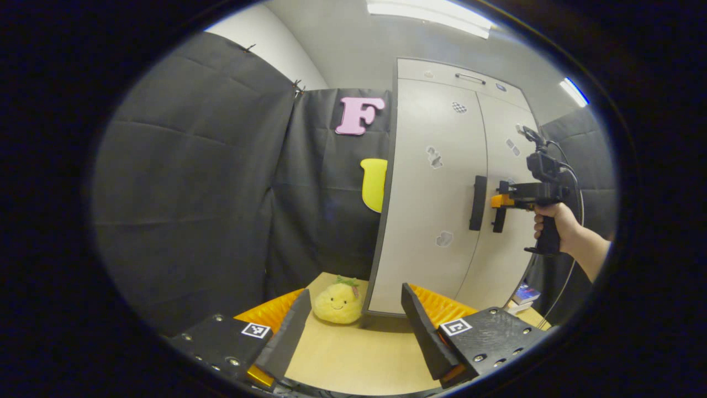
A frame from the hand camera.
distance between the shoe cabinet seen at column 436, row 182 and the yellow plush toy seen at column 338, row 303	560 millimetres
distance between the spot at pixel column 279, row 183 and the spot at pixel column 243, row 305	938 millimetres
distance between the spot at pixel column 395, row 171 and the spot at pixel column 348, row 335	663 millimetres
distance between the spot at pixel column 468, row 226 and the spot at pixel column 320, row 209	817 millimetres
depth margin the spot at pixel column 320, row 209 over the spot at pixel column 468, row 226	626 millimetres
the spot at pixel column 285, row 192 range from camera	1051 millimetres
